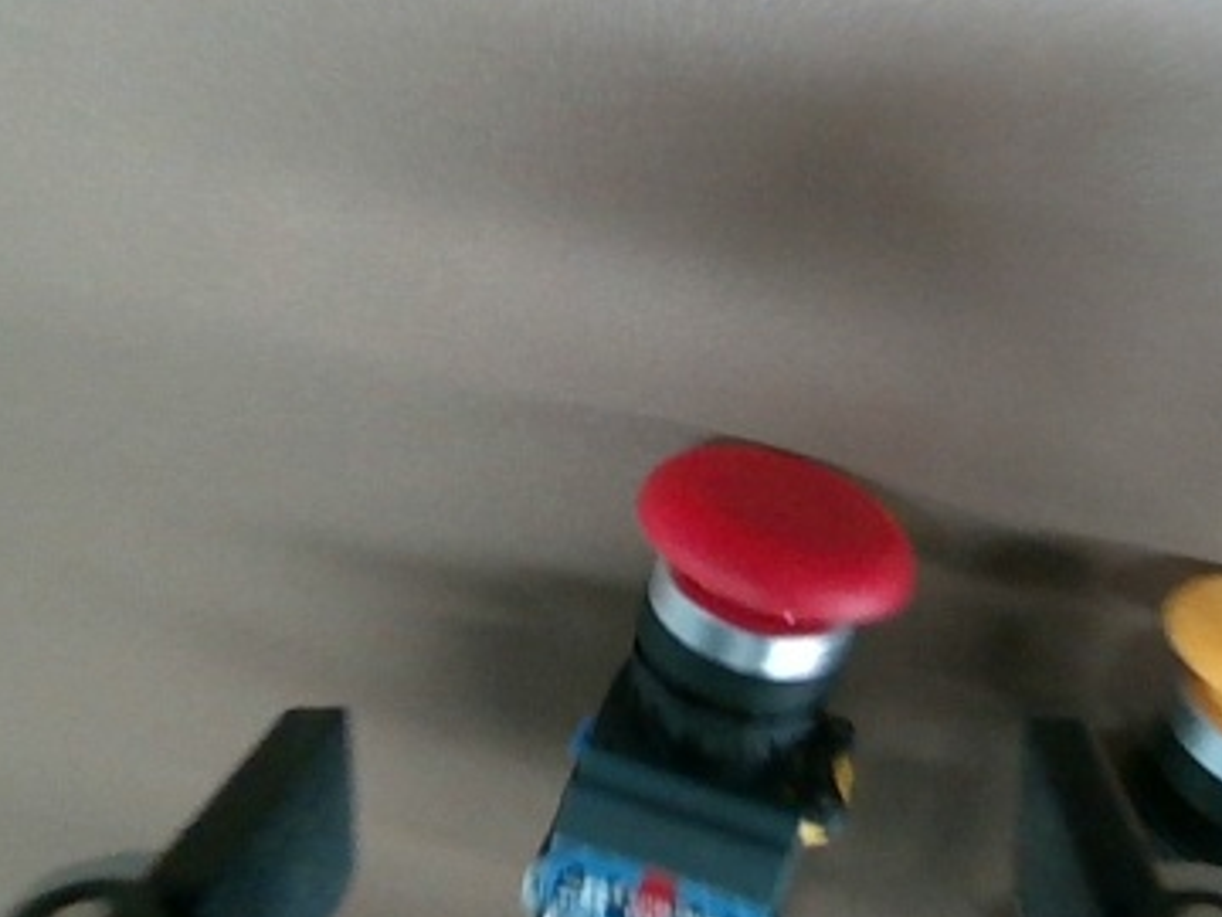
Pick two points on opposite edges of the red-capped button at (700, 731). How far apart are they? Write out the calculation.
True span ≈ 3.7 cm
Edges: (601, 701), (855, 778)
Apparent span = √((855 − 601)² + (778 − 701)²) = 265 px
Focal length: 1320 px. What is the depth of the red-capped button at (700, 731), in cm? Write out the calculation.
Distance from the camera = focal length × true span / apparent span = 1320 × 3.7 / 265 = 18.4 cm
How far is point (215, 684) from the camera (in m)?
0.21
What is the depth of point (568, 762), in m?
0.21
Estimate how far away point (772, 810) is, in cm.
17.6
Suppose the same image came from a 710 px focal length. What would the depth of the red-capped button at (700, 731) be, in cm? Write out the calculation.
Distance from the camera = focal length × true span / apparent span = 710 × 3.7 / 265 = 9.9 cm
